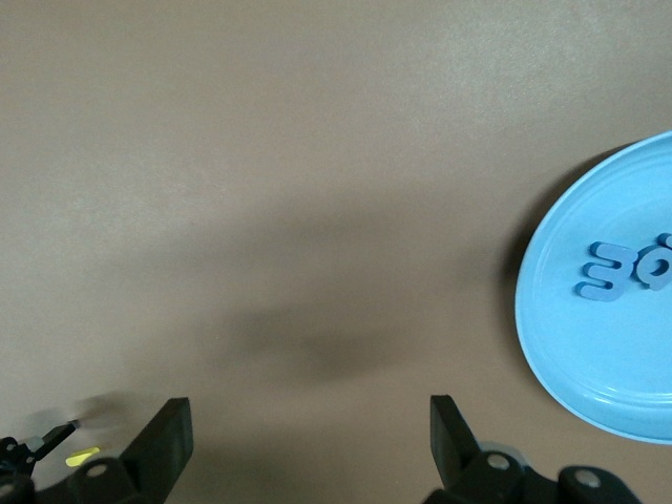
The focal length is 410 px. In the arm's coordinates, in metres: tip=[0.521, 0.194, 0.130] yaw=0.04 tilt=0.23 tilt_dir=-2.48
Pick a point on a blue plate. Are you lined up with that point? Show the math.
Blue plate: at (595, 336)
Where the gripper would land: (356, 290)
Gap right in the image ≈ 0.161 m
Gap up in the image ≈ -0.024 m
Image right, in the arm's axes = (cos(yaw), sin(yaw)) = (cos(0.04), sin(0.04)) = (0.999, 0.040)
Image up, in the arm's axes = (-sin(yaw), cos(yaw)) = (-0.040, 0.999)
Move = gap right × image right + gap up × image up = 0.161 × (0.999, 0.040) + (-0.024) × (-0.040, 0.999) = (0.162, -0.018) m
Goal = tip + move = (0.521, 0.194) + (0.162, -0.018) = (0.683, 0.176) m
Length of the move = √(0.162² + (-0.018)²) = 0.163 m
Lined up (within 0.02 m)? 0.163 ≥ 0.02, so no
